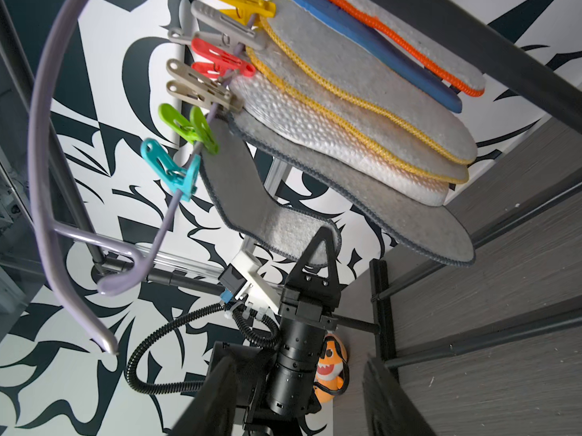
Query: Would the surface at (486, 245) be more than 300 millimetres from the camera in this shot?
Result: yep
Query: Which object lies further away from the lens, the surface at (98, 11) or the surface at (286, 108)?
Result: the surface at (98, 11)
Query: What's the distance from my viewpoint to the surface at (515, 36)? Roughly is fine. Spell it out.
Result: three hundred ninety-nine millimetres
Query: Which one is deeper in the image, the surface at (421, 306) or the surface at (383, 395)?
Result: the surface at (421, 306)
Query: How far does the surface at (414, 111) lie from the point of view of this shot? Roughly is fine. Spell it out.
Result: two hundred twenty-six millimetres
